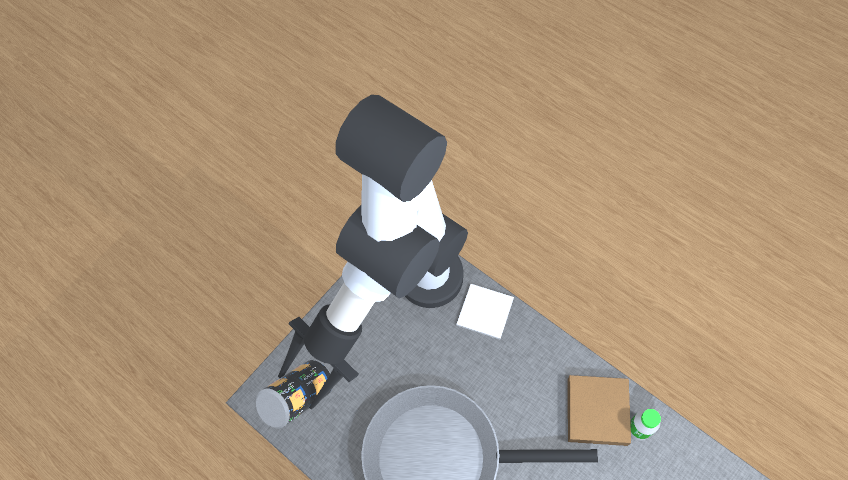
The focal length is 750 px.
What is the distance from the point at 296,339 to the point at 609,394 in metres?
0.58

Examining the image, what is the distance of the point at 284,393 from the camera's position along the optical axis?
3.781 ft

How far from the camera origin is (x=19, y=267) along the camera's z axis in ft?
8.19

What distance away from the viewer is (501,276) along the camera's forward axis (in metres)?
2.41

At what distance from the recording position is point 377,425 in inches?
53.18

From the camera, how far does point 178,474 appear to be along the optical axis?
2195 mm

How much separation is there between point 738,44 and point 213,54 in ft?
6.35

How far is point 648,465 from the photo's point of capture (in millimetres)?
1331

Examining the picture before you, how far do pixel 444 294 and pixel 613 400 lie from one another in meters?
0.36

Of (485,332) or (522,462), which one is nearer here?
(522,462)

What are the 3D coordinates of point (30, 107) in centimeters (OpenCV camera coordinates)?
(-144.1, -48.5, 276.2)

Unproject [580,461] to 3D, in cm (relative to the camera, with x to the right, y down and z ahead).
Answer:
(26.5, 37.5, 127.7)

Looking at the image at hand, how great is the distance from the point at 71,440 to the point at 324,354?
1513mm

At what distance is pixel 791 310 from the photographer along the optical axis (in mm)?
2320

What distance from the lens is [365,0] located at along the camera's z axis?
9.527 feet

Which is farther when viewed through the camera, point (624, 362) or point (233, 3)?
point (233, 3)

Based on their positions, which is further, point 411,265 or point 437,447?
point 437,447
